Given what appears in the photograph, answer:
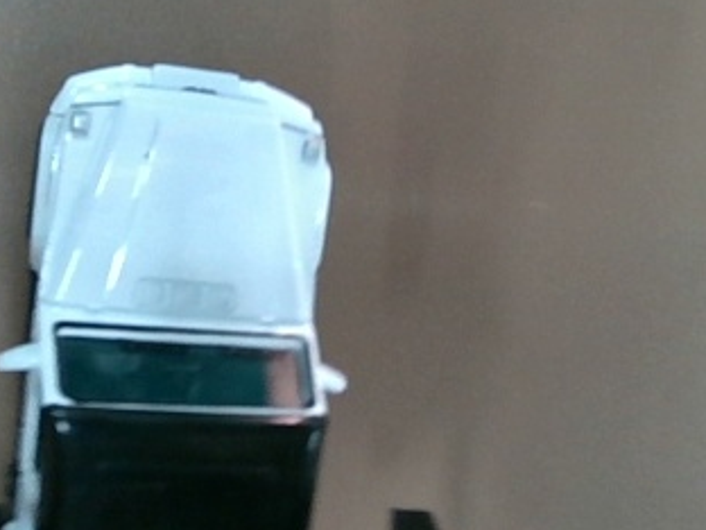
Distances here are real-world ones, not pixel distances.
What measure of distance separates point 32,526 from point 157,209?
51mm

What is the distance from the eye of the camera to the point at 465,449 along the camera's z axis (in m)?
0.202

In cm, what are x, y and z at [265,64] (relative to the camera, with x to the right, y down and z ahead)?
(-1.7, -4.0, 17.2)

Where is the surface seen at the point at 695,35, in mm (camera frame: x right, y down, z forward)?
(76, -52, 202)

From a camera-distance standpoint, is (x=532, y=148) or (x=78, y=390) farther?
(x=532, y=148)

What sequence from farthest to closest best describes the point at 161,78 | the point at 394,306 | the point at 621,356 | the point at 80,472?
the point at 621,356 → the point at 394,306 → the point at 161,78 → the point at 80,472

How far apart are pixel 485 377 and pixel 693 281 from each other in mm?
56

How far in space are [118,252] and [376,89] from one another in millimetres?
71

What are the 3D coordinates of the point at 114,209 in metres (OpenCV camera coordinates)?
(-0.038, -0.009, 0.134)

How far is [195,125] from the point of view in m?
0.138

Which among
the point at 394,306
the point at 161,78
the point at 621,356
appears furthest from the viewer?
the point at 621,356

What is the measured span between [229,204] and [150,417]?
0.037 meters

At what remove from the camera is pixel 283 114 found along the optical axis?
0.473 ft

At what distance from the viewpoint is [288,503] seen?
13.1 cm

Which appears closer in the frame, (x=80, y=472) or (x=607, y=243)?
(x=80, y=472)

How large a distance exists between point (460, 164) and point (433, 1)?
0.113 feet

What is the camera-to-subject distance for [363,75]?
0.179 m

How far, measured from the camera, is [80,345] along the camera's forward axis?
12.7 cm

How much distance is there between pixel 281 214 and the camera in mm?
142

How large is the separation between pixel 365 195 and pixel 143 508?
8.4 centimetres

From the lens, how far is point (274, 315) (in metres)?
0.141

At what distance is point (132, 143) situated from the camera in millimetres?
136

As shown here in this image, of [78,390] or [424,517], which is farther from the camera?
[424,517]
